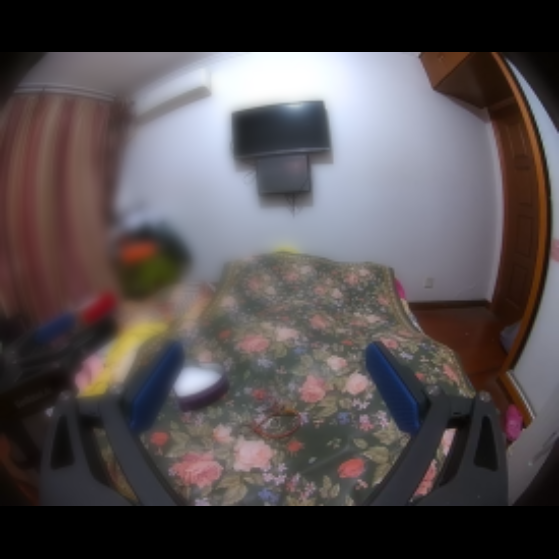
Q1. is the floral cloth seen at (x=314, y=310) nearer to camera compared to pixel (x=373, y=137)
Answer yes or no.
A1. Yes

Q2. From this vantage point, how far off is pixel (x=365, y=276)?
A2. 33.7 inches

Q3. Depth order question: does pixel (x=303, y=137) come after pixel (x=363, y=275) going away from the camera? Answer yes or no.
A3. Yes

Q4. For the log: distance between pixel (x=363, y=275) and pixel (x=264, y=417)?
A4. 29.4 inches

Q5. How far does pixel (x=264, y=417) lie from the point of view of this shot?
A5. 11.0 inches

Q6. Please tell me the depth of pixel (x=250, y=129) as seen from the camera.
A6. 53.3 inches

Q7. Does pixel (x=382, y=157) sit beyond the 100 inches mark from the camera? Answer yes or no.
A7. No

